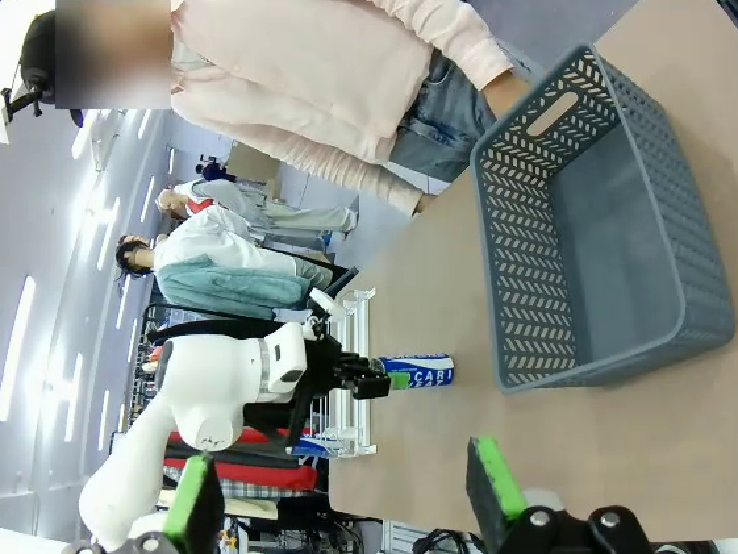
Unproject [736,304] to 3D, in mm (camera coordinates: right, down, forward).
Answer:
(330, 21, 337)

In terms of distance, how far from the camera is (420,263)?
93.0 centimetres

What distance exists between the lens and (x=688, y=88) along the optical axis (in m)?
0.402

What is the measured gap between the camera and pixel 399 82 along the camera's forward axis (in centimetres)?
72.5

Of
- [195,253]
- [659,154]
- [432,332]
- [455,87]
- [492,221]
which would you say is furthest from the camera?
[195,253]

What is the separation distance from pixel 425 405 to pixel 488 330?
0.210m

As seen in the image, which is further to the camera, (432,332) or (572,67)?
(432,332)

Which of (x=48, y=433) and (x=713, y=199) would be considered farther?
(x=48, y=433)

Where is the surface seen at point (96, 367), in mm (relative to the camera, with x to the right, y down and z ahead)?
(-2558, 838, 3918)

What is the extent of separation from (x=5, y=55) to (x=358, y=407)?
102.14 inches

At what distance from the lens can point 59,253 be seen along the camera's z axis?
3092 millimetres

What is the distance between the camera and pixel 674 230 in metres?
0.325

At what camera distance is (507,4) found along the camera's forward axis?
6.255ft

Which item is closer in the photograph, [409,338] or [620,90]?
[620,90]

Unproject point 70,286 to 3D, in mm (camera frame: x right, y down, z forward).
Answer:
(-2394, 55, 3307)

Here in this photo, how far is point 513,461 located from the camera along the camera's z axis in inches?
22.86

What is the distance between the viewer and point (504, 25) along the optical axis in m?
1.910

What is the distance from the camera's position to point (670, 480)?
0.362 m

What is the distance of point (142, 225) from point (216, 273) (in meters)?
3.523

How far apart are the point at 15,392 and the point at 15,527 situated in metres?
0.989

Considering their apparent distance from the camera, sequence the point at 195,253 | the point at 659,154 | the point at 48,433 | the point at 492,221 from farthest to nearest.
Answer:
the point at 48,433
the point at 195,253
the point at 492,221
the point at 659,154

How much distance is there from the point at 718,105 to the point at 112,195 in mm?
4531

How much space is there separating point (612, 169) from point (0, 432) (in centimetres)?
342.0
